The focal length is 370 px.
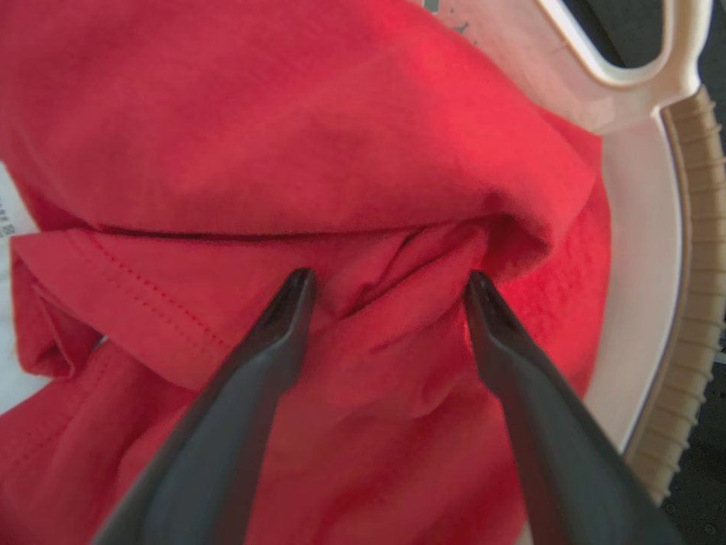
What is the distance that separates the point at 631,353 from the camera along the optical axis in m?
0.11

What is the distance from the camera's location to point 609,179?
11.7 centimetres

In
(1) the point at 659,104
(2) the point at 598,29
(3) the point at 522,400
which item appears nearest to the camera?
(3) the point at 522,400

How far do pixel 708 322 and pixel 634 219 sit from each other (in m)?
0.04

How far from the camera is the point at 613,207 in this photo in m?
0.12

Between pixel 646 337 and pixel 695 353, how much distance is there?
13mm

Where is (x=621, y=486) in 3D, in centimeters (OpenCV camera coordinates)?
(3.9, 3.3, 5.4)

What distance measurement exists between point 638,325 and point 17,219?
0.635ft

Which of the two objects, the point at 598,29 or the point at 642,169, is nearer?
the point at 642,169

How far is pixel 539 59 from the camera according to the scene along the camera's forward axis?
0.358 ft

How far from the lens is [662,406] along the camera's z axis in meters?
0.10

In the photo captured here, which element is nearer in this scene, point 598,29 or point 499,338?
point 499,338

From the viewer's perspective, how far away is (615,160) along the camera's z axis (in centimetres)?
11.3

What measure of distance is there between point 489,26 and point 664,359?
0.12 metres

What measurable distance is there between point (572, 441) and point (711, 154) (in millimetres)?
96

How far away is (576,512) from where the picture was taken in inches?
2.11

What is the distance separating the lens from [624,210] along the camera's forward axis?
0.12 m

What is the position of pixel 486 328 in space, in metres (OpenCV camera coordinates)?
(0.029, 0.013, 0.085)

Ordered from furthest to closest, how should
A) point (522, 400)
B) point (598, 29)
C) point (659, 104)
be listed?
point (598, 29) → point (659, 104) → point (522, 400)

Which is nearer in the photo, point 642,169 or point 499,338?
point 499,338

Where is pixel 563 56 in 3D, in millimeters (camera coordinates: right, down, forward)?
(60, -65, 104)

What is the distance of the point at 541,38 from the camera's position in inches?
4.12

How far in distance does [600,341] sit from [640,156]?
60mm
